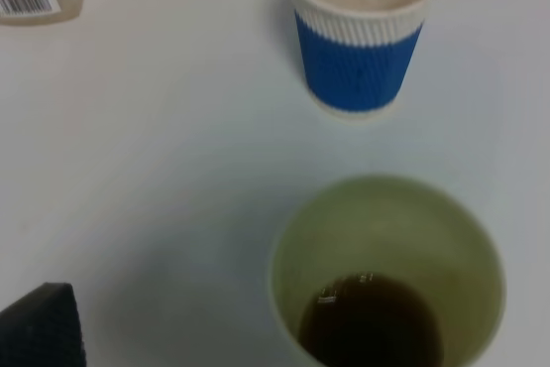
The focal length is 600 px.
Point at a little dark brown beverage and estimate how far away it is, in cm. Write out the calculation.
Pixel: (369, 327)
Opposite edges: (307, 309), (441, 349)
Span in the image = √((441 - 307)² + (349 - 309)²) = 140 px
True span ≈ 6.0 cm
Distance = focal length × true span / span in the image = 600 × 6.0 / 140 = 25.7 cm
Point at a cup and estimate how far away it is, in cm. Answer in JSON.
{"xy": [397, 228], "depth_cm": 24.4}
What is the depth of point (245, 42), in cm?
38.9
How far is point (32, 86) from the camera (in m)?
0.358
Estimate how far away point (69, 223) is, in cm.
30.5
